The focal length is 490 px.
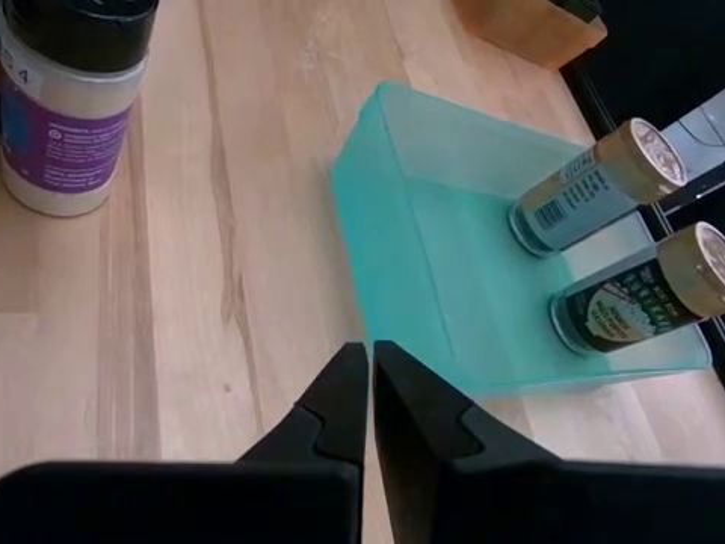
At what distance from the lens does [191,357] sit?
0.729 ft

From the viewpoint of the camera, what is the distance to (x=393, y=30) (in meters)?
0.471

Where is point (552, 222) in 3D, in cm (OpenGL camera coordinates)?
(14.6, 3.8, -39.5)

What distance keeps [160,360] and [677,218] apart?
1.664 metres

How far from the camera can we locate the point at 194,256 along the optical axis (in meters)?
0.247

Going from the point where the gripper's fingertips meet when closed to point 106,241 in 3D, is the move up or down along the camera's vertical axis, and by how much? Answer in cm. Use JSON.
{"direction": "up", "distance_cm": 3.4}

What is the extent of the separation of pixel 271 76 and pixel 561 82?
1.484 ft

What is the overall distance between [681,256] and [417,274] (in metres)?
0.188

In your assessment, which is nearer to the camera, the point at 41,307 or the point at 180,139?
the point at 41,307

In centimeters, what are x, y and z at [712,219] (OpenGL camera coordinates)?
(97.8, 14.6, -145.7)

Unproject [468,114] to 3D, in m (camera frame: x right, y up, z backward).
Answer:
(0.069, 0.104, -0.331)

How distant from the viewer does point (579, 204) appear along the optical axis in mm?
376

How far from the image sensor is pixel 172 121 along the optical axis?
278 mm

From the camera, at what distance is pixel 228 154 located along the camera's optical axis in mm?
290

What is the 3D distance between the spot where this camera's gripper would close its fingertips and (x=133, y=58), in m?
0.131

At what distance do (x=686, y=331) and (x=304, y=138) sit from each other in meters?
0.310

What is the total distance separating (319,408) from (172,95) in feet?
0.888

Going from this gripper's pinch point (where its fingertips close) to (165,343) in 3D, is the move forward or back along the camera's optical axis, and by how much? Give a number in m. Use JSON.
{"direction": "forward", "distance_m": 0.109}

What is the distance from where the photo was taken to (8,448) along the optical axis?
0.551 feet

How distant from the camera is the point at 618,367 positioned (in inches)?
16.02

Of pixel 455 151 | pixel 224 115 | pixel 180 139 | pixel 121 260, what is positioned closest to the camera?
pixel 121 260

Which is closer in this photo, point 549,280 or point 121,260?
point 121,260

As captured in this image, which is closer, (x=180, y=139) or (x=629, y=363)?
(x=180, y=139)

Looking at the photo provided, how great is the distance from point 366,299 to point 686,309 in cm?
20.6

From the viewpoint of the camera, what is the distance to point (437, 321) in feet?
0.767

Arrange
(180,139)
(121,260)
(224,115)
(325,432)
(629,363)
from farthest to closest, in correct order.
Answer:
(629,363), (224,115), (180,139), (121,260), (325,432)

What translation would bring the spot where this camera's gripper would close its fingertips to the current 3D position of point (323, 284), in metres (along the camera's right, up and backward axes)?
(-0.024, 0.012, -0.177)
